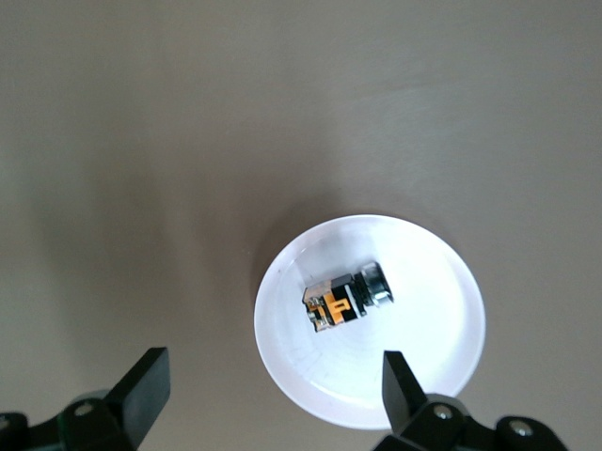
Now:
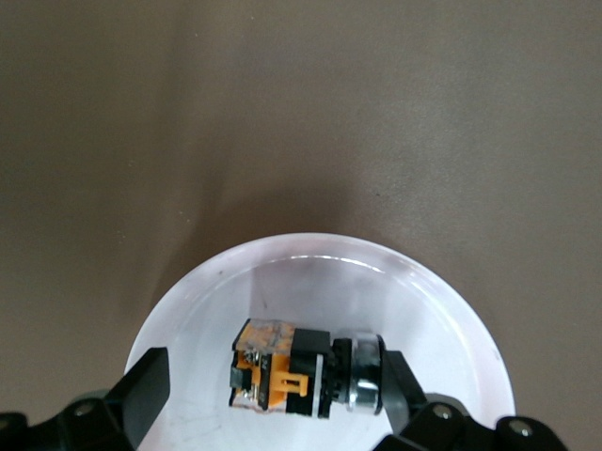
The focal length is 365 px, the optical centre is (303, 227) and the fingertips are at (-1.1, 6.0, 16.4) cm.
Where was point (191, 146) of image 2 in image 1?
[229, 214]
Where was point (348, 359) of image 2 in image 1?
[363, 281]
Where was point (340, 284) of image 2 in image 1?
[344, 244]
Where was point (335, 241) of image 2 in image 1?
[330, 224]
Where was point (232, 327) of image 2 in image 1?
[299, 294]
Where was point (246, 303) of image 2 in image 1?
[300, 279]
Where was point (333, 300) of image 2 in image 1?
[345, 255]
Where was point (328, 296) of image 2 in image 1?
[341, 254]
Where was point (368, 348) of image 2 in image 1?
[370, 270]
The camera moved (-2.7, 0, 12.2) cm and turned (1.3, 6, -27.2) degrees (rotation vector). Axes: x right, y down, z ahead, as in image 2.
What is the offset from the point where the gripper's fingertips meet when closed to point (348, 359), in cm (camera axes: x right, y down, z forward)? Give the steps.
In image 1: (363, 281)
Lens distortion: small
Without the rotation = (363, 281) rotated by (-1.3, -6, 27.2) degrees = (293, 301)
Shift in y = 301 - 359 = -58 px
Pixels from centre = 301 - 227 = 74 px
Depth = (focal length * move down - pixels from centre * move ahead) / shift = (365 * 0 - 74 * 12.2) / (-58) = (0 - 902.8) / (-58) = -902.8 / (-58) = 15.6 cm
Right of the camera = (x - centre x) * depth / focal length = (348 - 303) * 15.6 / 365 = 1.9 cm
Down from the camera = (y - centre y) * depth / focal length = (359 - 227) * 15.6 / 365 = 5.6 cm
Offset = (right, down, depth) - fingertips = (1.9, 5.6, 15.6) - (-1.1, 6.0, 16.4) = (3.0, -0.4, -0.8) cm
Between the fingers? maybe
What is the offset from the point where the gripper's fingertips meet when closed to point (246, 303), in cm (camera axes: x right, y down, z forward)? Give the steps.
In image 1: (300, 279)
Lens distortion: small
Without the rotation = (300, 279) rotated by (-1.3, -6, 27.2) degrees = (237, 272)
Shift in y = 272 - 303 = -31 px
Pixels from centre = 272 - 227 = 45 px
Depth = (focal length * move down - pixels from centre * move ahead) / shift = (365 * 0 - 45 * 12.2) / (-31) = (0 - 549) / (-31) = -549 / (-31) = 17.7 cm
Right of the camera = (x - centre x) * depth / focal length = (246 - 303) * 17.7 / 365 = -2.8 cm
Down from the camera = (y - centre y) * depth / focal length = (303 - 227) * 17.7 / 365 = 3.7 cm
Offset = (right, down, depth) - fingertips = (-2.8, 3.7, 17.7) - (-1.1, 6.0, 16.4) = (-1.7, -2.3, 1.3) cm
Between the fingers? no
